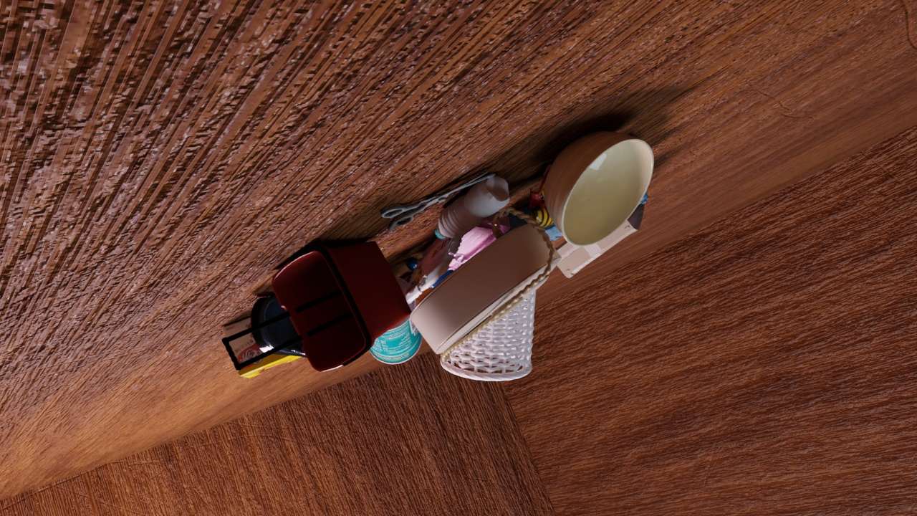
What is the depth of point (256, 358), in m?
1.018
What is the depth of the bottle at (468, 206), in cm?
84.3
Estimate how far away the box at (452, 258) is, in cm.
98.2
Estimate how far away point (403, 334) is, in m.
1.061
